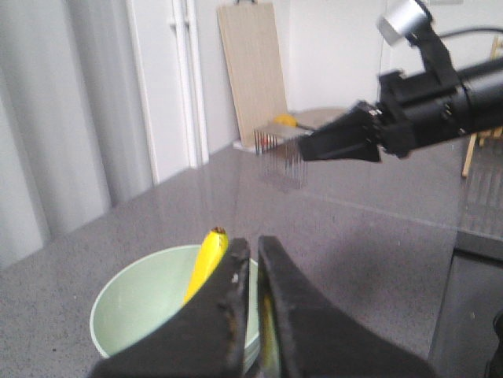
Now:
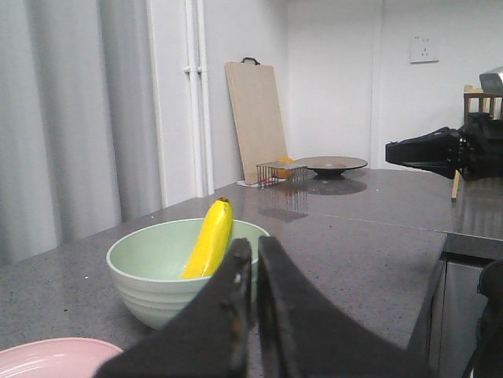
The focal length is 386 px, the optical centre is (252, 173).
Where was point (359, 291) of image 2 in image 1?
[365, 323]
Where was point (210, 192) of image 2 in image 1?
[204, 159]
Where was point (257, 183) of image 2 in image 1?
[254, 147]
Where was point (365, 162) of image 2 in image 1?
hidden
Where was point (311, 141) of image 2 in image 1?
[313, 88]
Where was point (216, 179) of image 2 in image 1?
[210, 144]
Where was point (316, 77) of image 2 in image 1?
[322, 15]
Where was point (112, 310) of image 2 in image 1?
hidden
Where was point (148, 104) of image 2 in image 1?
[131, 71]
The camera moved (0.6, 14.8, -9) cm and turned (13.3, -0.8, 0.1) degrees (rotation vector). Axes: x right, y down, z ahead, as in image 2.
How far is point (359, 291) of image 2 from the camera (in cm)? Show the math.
Same point in image 1: (365, 323)
Lens distortion: small
With the camera's turn undone = (365, 323) rotated by (-13.3, 0.8, -0.1) degrees = (387, 439)
Disparity in y = 439 − 291 = 148 px
Pixels from centre = 439 − 173 = 266 px
Depth = (focal length × move down − pixels from centre × move ahead) / disparity = (386 × 14.8 − 266 × (-9)) / 148 = (5712.8 − (-2394)) / 148 = 8106.8 / 148 = 54.8 cm
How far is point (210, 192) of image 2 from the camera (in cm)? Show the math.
Same point in image 1: (204, 159)
Lens distortion: small
With the camera's turn undone = (204, 159) rotated by (-13.3, 0.8, -0.1) degrees = (209, 250)
Disparity in y = 250 − 192 = 58 px
Pixels from centre = 250 − 173 = 77 px
Depth = (focal length × move down − pixels from centre × move ahead) / disparity = (386 × 14.8 − 77 × (-9)) / 58 = (5712.8 − (-693)) / 58 = 6405.8 / 58 = 110.4 cm
